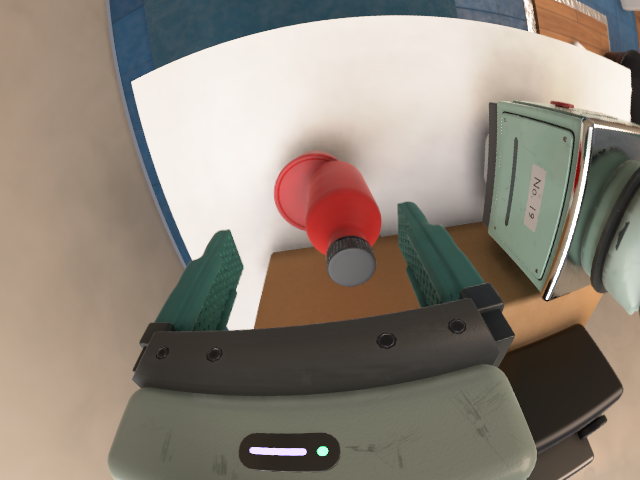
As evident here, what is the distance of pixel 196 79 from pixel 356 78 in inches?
9.62

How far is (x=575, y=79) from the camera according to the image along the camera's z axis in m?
0.30

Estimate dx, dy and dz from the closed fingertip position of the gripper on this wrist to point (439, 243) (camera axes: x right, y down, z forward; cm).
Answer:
(5.1, 0.3, -5.1)

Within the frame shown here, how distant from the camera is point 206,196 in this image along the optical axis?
1.441ft

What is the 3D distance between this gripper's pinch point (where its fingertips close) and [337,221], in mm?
80

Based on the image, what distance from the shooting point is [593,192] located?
0.525 ft

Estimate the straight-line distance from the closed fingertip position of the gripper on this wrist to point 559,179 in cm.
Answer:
25.1

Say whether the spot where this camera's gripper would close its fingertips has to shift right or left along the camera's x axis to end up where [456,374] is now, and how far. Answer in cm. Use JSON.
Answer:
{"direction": "right", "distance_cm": 3.1}

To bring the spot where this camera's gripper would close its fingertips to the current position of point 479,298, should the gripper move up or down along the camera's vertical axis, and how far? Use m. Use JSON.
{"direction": "down", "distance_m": 0.020}

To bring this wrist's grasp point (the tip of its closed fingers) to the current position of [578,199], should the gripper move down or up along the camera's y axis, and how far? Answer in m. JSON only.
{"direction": "up", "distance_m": 0.036}

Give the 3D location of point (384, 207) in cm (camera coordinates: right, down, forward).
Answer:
(11.1, -5.6, 45.5)

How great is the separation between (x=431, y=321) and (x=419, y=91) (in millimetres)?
403

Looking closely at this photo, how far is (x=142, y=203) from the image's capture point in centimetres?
111.6

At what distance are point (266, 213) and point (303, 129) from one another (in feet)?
0.51

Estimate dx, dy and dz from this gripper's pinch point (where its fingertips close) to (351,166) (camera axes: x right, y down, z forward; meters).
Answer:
(0.042, -0.089, 0.171)

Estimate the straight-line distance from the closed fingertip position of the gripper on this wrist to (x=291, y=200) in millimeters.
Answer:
224

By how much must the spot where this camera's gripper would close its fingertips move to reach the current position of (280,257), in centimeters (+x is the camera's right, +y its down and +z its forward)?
(-6.7, 3.3, 32.0)

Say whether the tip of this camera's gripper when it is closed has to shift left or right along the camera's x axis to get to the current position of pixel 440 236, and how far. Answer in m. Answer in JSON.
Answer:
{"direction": "right", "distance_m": 0.054}

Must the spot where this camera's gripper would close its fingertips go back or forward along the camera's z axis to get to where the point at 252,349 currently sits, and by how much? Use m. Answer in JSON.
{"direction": "back", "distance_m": 0.091}

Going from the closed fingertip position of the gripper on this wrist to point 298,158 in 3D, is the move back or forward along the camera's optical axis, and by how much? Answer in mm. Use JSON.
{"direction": "forward", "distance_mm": 183}
